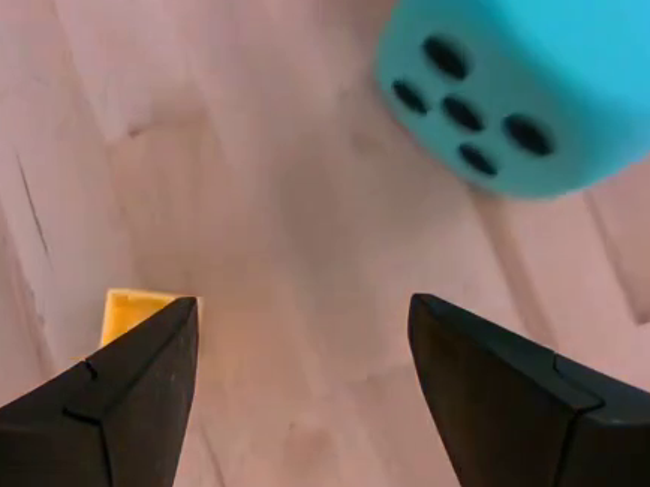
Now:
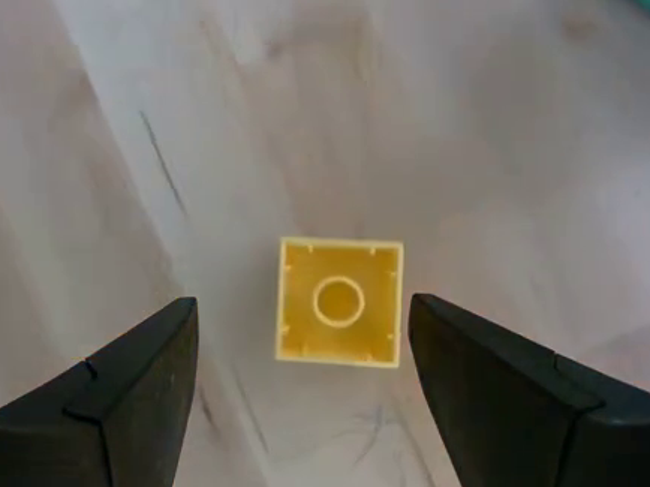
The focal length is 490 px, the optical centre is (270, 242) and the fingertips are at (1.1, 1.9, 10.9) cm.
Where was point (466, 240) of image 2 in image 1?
[266, 296]
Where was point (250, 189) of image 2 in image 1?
[104, 244]
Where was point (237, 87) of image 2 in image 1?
[102, 159]
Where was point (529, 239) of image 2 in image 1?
[312, 297]
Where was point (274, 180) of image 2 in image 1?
[124, 238]
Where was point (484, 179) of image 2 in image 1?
[284, 249]
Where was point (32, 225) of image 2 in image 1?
out of view
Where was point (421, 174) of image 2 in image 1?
[238, 242]
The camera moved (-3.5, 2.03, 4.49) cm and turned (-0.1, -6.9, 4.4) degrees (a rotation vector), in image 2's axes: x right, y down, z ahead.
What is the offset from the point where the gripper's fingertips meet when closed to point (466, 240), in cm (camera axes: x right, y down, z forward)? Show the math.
In image 1: (266, 296)
Lens distortion: small
Without the rotation = (266, 296) rotated by (0.1, 6.9, -4.4) degrees = (329, 293)
Shift in x = 329 - 466 = -137 px
Pixels from centre = 329 - 270 = 59 px
Depth = (focal length × move right - pixels from centre × move ahead) / shift = (490 × (-3.5) - 59 × 4.49) / (-137) = (-1715 - 264.91) / (-137) = -1979.91 / (-137) = 14.5 cm
Right of the camera = (x - centre x) × depth / focal length = (466 - 270) × 14.5 / 490 = 5.8 cm
Down from the camera = (y - centre y) × depth / focal length = (240 - 242) × 14.5 / 490 = -0.1 cm
Offset = (right, down, depth) - fingertips = (5.8, -0.1, 14.5) - (1.1, 1.9, 10.9) = (4.7, -2.0, 3.6) cm
Between the fingers? no
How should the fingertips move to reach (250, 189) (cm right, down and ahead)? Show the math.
In image 1: (104, 244)
Lens distortion: small
Without the rotation = (104, 244) rotated by (0.1, 6.9, -4.4) degrees = (168, 253)
Shift in x = 168 - 250 = -82 px
Pixels from centre = 168 - 270 = -102 px
Depth = (focal length × move right - pixels from centre × move ahead) / shift = (490 × (-3.5) - (-102) × 4.49) / (-82) = (-1715 - (-457.98)) / (-82) = -1257.02 / (-82) = 15.3 cm
Right of the camera = (x - centre x) × depth / focal length = (250 - 270) × 15.3 / 490 = -0.6 cm
Down from the camera = (y - centre y) × depth / focal length = (189 - 242) × 15.3 / 490 = -1.7 cm
Offset = (right, down, depth) - fingertips = (-0.6, -1.7, 15.3) - (1.1, 1.9, 10.9) = (-1.7, -3.6, 4.4) cm
Between the fingers? no
